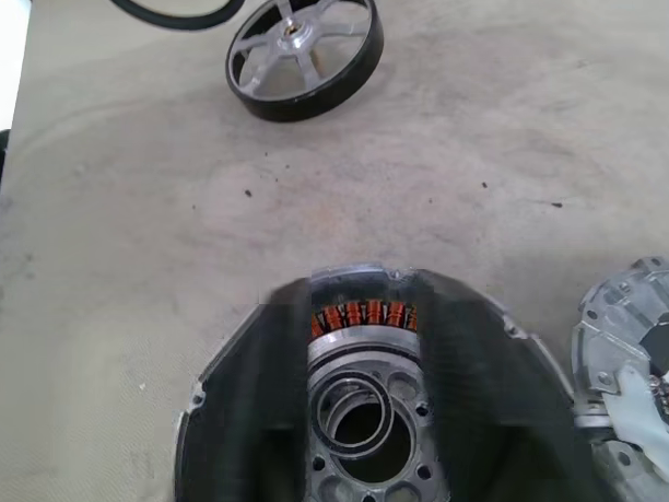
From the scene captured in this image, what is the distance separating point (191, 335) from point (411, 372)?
0.090 meters

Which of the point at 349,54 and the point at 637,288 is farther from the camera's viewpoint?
the point at 349,54

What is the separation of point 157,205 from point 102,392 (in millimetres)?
83

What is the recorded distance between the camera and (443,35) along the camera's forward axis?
0.213m

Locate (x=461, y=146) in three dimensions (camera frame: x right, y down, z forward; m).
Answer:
(0.053, -0.044, 0.180)

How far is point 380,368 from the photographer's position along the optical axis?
0.092 m

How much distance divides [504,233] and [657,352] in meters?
0.061

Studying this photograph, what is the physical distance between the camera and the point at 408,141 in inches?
7.34

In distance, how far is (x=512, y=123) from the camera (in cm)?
18.1

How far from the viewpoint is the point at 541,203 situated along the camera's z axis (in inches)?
6.25

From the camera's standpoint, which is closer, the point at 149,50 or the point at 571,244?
the point at 571,244

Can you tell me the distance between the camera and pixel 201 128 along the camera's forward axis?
0.214 meters

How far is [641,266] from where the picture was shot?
0.124m

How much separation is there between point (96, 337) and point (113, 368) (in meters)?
0.016

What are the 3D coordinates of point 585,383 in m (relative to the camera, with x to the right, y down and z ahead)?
(0.058, 0.031, 0.100)

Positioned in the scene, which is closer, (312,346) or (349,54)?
(312,346)

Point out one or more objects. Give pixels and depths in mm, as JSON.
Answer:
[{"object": "spoked rotor", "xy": [298, 47], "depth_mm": 199}]

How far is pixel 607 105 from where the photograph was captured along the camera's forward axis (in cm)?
17.6
